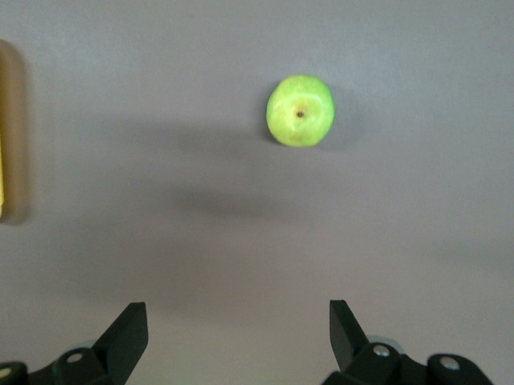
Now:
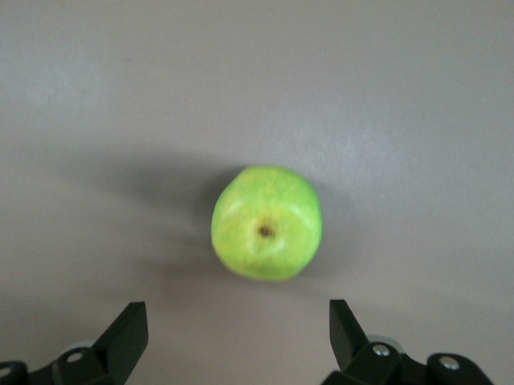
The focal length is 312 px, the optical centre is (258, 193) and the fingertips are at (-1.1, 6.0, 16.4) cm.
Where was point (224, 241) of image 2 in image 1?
[276, 122]
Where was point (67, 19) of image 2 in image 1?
out of view
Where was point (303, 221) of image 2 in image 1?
[322, 104]
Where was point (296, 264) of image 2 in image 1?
[320, 132]
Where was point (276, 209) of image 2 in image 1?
[305, 98]
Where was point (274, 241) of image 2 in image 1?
[306, 119]
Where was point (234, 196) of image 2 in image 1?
[280, 93]
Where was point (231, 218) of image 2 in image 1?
[280, 107]
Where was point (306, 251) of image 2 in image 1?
[326, 123]
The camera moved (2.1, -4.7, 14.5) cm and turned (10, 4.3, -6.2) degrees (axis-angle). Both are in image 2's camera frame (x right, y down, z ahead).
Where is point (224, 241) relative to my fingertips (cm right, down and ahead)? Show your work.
In image 1: (276, 122)
Lens distortion: small
Without the rotation = (276, 122) rotated by (-10, -4.3, 6.2) degrees = (257, 179)
Parallax in y = 179 - 241 = -62 px
Pixels from centre = 179 - 193 = -14 px
Depth = (focal length * move down - pixels from centre * move ahead) / parallax = (312 * (-4.7) - (-14) * 14.5) / (-62) = (-1466.4 - (-203)) / (-62) = -1263.4 / (-62) = 20.4 cm
Right of the camera = (x - centre x) * depth / focal length = (224 - 258) * 20.4 / 312 = -2.2 cm
Down from the camera = (y - centre y) * depth / focal length = (241 - 193) * 20.4 / 312 = 3.1 cm
From the fingertips = (right, down, depth) - fingertips = (-2.2, 3.1, 20.4) - (-1.1, 6.0, 16.4) = (-1.1, -2.9, 4.0) cm
Between the fingers? no
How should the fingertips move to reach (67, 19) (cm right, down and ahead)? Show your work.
In image 1: out of view, so can't triangulate
Estimated depth: about 25.1 cm
Right of the camera: about -15.6 cm
Down from the camera: about -14.2 cm
From the fingertips = (right, down, depth) - fingertips = (-15.6, -14.2, 25.1) - (-1.1, 6.0, 16.4) = (-14.5, -20.2, 8.7) cm
Between the fingers? no
